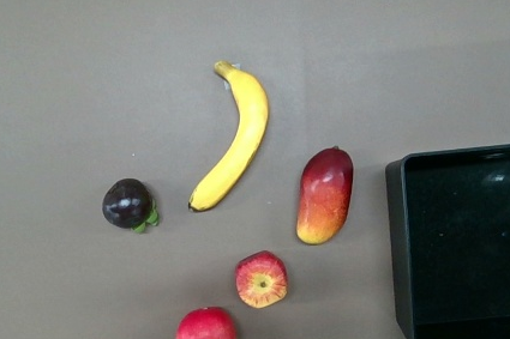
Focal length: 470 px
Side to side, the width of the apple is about 2.5 inches.
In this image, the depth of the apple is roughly 22.1 inches.
